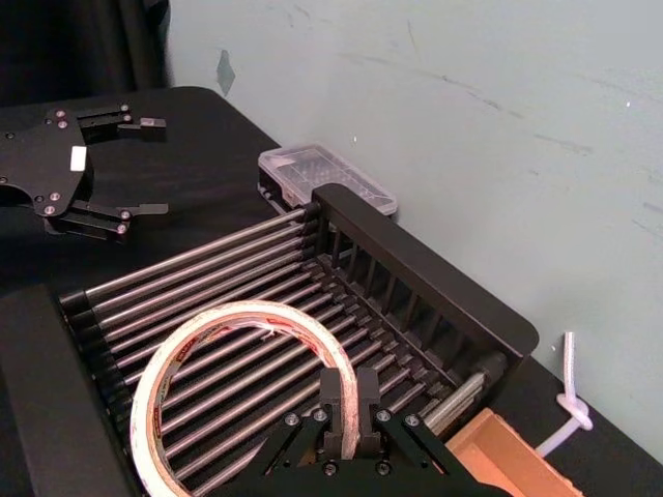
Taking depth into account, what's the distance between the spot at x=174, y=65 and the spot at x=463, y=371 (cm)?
90.0cm
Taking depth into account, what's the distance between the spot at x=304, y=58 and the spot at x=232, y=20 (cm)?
19.8cm
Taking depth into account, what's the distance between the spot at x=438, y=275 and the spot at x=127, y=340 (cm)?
24.1cm
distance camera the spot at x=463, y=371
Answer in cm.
30.0cm
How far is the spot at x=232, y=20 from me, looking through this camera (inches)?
24.1in
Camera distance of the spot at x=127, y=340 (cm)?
31.3cm
